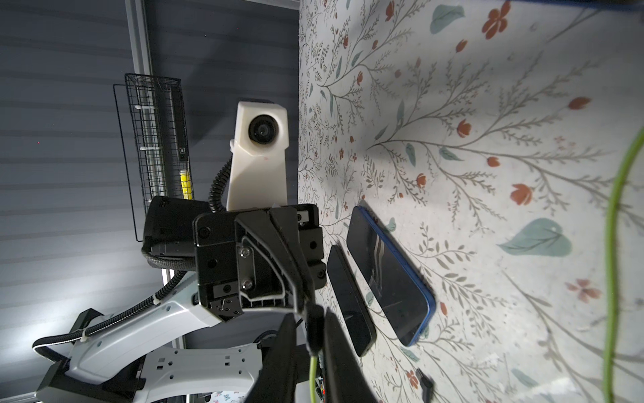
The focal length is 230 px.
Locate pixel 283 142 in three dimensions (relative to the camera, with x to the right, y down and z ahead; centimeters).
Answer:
(-2.0, -3.5, 15.4)

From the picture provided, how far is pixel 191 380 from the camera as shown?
37.5 centimetres

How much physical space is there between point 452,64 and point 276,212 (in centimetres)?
16.3

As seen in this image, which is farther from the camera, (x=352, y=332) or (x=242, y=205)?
(x=242, y=205)

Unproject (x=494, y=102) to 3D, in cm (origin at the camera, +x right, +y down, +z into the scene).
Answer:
(11.4, -5.5, 14.0)

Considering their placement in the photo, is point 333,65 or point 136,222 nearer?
point 333,65

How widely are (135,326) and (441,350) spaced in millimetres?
327

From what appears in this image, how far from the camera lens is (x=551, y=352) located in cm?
11.9

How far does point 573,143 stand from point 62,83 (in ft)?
2.644

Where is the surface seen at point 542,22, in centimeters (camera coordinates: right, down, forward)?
(11.9, -8.4, 11.6)

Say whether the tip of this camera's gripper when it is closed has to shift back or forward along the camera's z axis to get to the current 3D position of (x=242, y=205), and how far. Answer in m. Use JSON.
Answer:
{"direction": "forward", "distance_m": 0.073}

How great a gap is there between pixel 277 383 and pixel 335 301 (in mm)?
377

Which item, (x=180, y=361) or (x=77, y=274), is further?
(x=77, y=274)

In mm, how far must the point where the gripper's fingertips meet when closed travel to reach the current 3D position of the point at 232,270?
85

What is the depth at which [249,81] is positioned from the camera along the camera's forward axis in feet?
2.020

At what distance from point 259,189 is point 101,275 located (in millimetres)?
713

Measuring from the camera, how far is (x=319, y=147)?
17.85 inches

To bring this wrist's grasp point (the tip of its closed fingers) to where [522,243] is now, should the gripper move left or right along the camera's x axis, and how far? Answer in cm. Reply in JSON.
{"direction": "right", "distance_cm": 12.0}

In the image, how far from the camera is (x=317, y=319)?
0.297 feet

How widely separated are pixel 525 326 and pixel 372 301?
0.175 m

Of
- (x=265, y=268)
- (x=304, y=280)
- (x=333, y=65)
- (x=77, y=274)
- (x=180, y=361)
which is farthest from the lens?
(x=77, y=274)

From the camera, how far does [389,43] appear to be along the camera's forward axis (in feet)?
0.763

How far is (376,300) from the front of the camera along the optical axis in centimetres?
26.5

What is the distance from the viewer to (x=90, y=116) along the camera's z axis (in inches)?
20.56

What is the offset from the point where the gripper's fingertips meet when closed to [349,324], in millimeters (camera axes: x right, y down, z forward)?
(56, 128, 248)

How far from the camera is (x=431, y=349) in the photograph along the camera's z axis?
7.79 inches

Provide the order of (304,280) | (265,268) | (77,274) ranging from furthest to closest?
(77,274) → (265,268) → (304,280)
